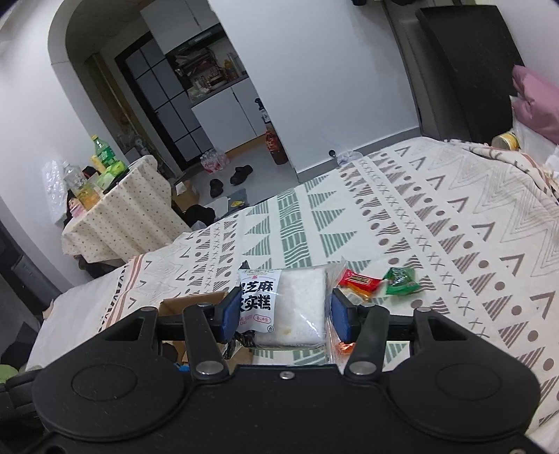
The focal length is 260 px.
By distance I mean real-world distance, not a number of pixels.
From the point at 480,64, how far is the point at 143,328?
84.0cm

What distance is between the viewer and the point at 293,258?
0.52m

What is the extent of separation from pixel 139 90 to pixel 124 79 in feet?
0.97

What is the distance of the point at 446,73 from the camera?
0.51 metres

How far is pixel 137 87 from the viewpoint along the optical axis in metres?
2.60

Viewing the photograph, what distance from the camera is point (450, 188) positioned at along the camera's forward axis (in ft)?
1.45

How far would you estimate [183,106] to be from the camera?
2.86 meters

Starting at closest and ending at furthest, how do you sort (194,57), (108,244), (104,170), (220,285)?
(220,285) < (108,244) < (104,170) < (194,57)

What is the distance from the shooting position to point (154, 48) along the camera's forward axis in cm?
233.3

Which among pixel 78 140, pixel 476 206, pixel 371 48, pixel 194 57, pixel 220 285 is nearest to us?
pixel 476 206

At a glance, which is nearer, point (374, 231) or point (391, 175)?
point (374, 231)

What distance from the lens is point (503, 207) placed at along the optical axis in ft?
1.09

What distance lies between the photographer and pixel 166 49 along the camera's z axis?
2.10 metres

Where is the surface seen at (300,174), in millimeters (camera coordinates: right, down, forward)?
(97, -365, 1708)

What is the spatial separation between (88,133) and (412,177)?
1.94 m

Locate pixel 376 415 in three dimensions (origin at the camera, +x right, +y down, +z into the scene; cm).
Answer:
(1.8, 3.7, 4.0)

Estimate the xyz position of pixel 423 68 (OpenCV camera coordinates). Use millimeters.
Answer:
(379, -446, 544)

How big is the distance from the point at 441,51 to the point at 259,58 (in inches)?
42.69

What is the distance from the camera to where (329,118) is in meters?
1.49

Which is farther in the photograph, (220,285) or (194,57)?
(194,57)

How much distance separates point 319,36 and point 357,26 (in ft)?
0.80

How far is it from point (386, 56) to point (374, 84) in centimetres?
20.8

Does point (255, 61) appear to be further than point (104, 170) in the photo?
Yes
